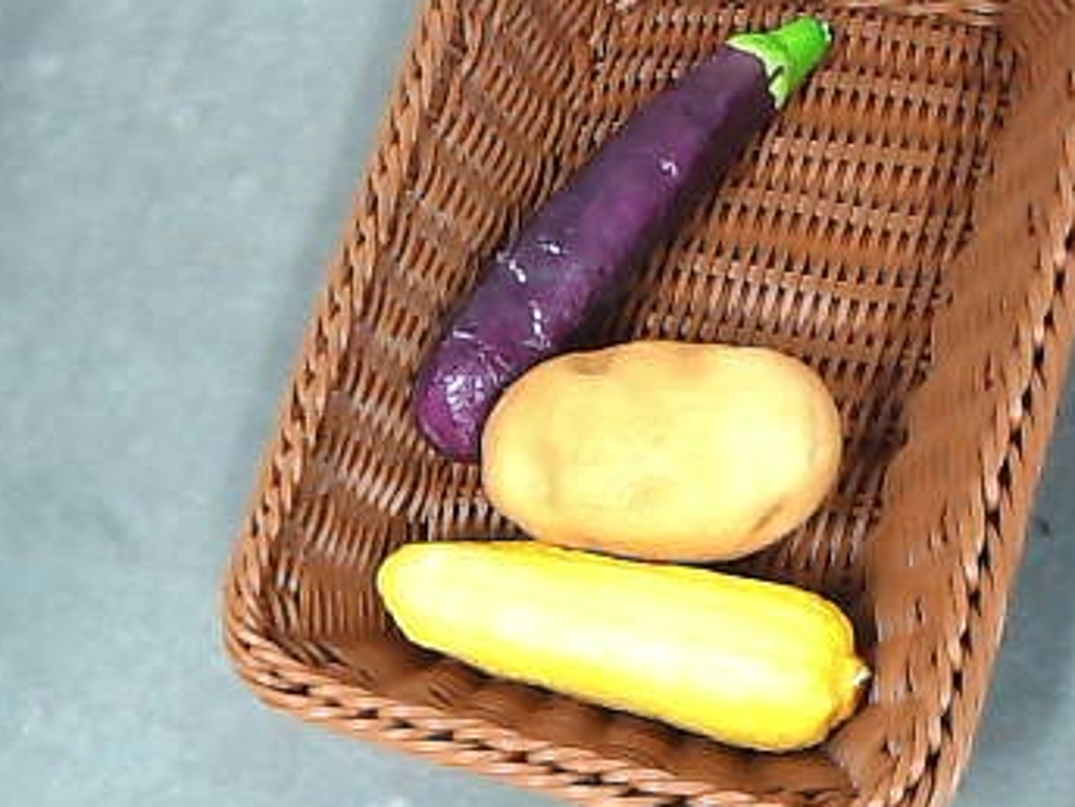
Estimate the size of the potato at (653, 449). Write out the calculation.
True size ≈ 9.0 cm
Edges: (486, 441), (839, 459)
Size in pixels = √((839 − 486)² + (459 − 441)²) = 353 px
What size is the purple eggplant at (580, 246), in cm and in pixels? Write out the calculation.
True size ≈ 15.4 cm
Edges: (423, 426), (770, 32)
Size in pixels = √((770 − 423)² + (426 − 32)²) = 525 px
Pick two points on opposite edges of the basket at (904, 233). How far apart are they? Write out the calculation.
True size ≈ 19.4 cm
Edges: (356, 196), (1065, 377)
Size in pixels = √((1065 − 356)² + (377 − 196)²) = 732 px
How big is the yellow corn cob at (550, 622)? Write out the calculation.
True size ≈ 13.0 cm
Edges: (379, 588), (860, 685)
Size in pixels = √((860 − 379)² + (685 − 588)²) = 491 px
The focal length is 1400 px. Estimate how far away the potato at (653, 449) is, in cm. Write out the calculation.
Depth = focal length × true size / size in pixels = 1400 × 9.0 / 353 = 35.7 cm
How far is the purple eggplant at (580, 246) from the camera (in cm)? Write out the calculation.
Depth = focal length × true size / size in pixels = 1400 × 15.4 / 525 = 41.1 cm
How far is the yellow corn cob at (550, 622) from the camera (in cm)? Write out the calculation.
Depth = focal length × true size / size in pixels = 1400 × 13.0 / 491 = 37.1 cm
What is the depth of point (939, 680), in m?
0.32
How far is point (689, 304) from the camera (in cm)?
42.6
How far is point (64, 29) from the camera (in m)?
0.54
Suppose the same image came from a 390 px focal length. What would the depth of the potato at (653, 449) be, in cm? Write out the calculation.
Depth = focal length × true size / size in pixels = 390 × 9.0 / 353 = 9.9 cm
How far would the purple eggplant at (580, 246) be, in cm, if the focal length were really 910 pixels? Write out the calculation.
Depth = focal length × true size / size in pixels = 910 × 15.4 / 525 = 26.7 cm
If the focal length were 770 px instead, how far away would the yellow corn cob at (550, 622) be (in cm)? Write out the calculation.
Depth = focal length × true size / size in pixels = 770 × 13.0 / 491 = 20.4 cm
